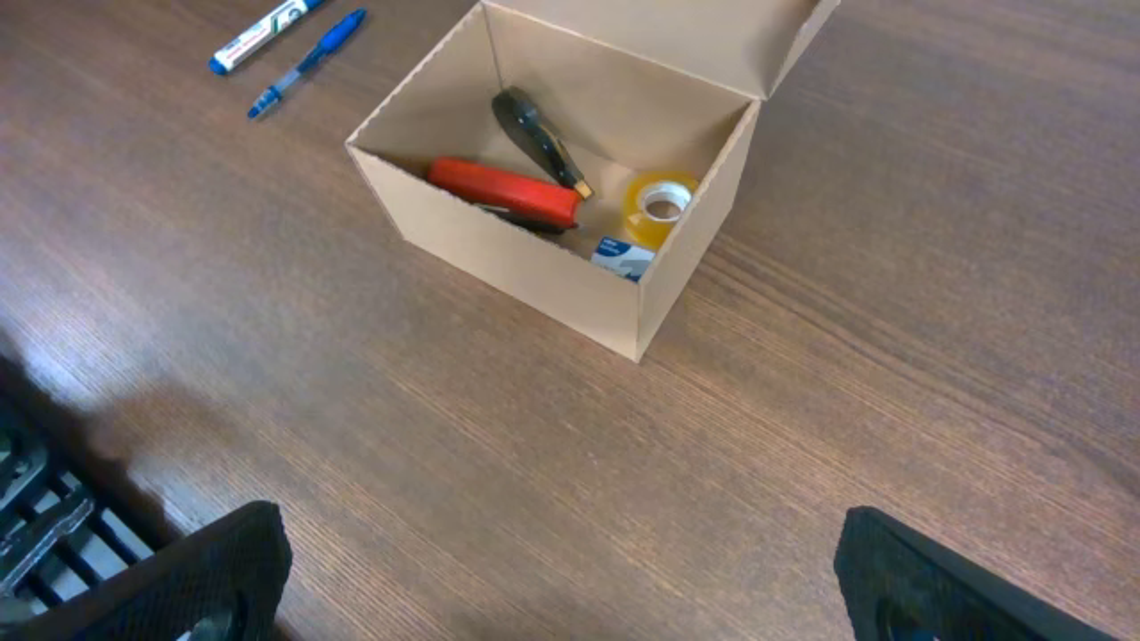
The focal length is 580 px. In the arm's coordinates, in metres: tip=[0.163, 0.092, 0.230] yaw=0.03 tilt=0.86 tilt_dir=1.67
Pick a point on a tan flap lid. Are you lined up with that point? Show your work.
Tan flap lid: pixel (734, 41)
Going straight down, the gripper lands at: (602, 568)
Offset right in the image ≈ 0.087 m
Offset up in the image ≈ 0.285 m
Image right, in the arm's axes = (cos(yaw), sin(yaw)) = (cos(0.03), sin(0.03)) = (1.000, 0.030)
Image up, in the arm's axes = (-sin(yaw), cos(yaw)) = (-0.030, 1.000)
Move = offset right × image right + offset up × image up = 0.087 × (1.000, 0.030) + 0.285 × (-0.030, 1.000) = (0.078, 0.288) m
Target = tip + move = (0.163, 0.092) + (0.078, 0.288) = (0.241, 0.380) m
Distance to move = √(0.078² + 0.288²) = 0.298 m
Lined up (within 0.02 m)? 0.298 ≥ 0.02, so no
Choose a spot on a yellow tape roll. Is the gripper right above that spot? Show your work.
Yellow tape roll: pixel (659, 194)
Going straight down, the gripper lands at: (602, 568)
Offset right in the image ≈ 0.044 m
Offset up in the image ≈ 0.237 m
Image right, in the arm's axes = (cos(yaw), sin(yaw)) = (cos(0.03), sin(0.03)) = (1.000, 0.030)
Image up, in the arm's axes = (-sin(yaw), cos(yaw)) = (-0.030, 1.000)
Move = offset right × image right + offset up × image up = 0.044 × (1.000, 0.030) + 0.237 × (-0.030, 1.000) = (0.037, 0.238) m
Target = tip + move = (0.163, 0.092) + (0.037, 0.238) = (0.200, 0.330) m
Distance to move = √(0.037² + 0.238²) = 0.241 m
Lined up (within 0.02 m)? 0.241 ≥ 0.02, so no
